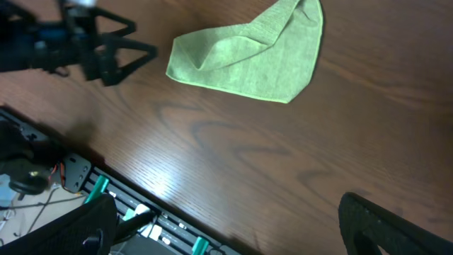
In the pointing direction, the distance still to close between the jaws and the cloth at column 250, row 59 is 0.43 m.
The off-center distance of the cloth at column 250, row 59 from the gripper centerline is 0.05 m to the right.
